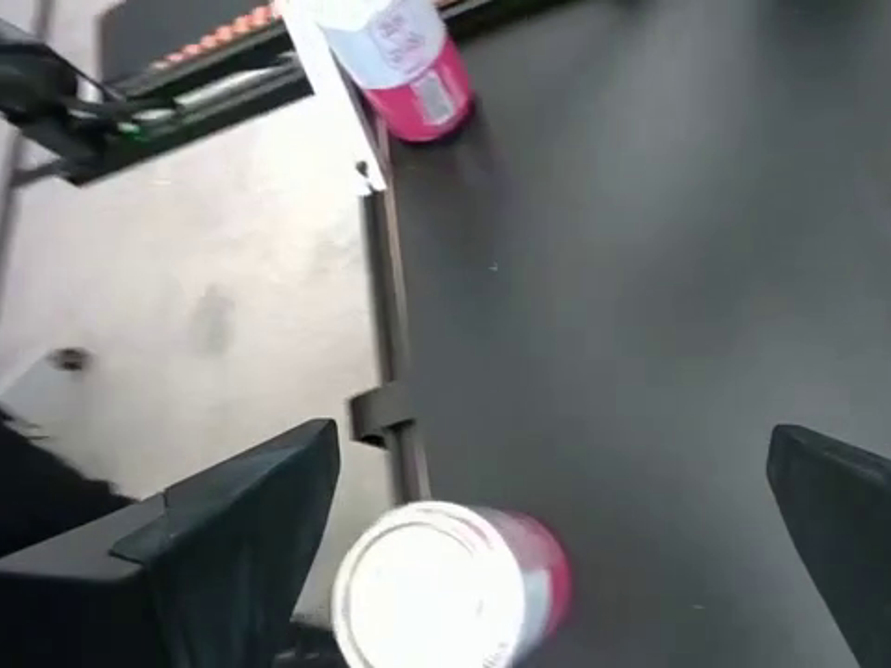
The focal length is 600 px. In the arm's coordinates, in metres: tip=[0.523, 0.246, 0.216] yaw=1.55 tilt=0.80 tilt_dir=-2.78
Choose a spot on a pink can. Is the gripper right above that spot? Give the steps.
Pink can: at (442, 585)
Where the gripper would land: (671, 521)
Offset right in the image ≈ -0.057 m
Offset up in the image ≈ -0.027 m
Image right, in the arm's axes = (cos(yaw), sin(yaw)) = (cos(1.55), sin(1.55)) = (0.021, 1.000)
Image up, in the arm's axes = (-sin(yaw), cos(yaw)) = (-1.000, 0.021)
Move = offset right × image right + offset up × image up = -0.057 × (0.021, 1.000) + (-0.027) × (-1.000, 0.021) = (0.026, -0.058) m
Goal = tip + move = (0.523, 0.246) + (0.026, -0.058) = (0.549, 0.188) m
Length of the move = √(0.026² + (-0.058)²) = 0.064 m
Lined up (within 0.02 m)? 0.064 ≥ 0.02, so no
